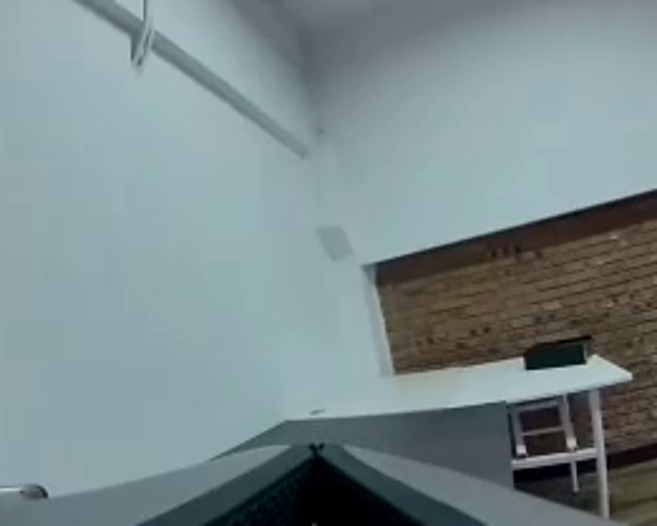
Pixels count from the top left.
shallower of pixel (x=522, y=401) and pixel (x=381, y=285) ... pixel (x=522, y=401)
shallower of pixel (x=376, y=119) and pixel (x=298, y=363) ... pixel (x=298, y=363)
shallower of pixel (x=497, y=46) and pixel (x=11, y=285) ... pixel (x=11, y=285)
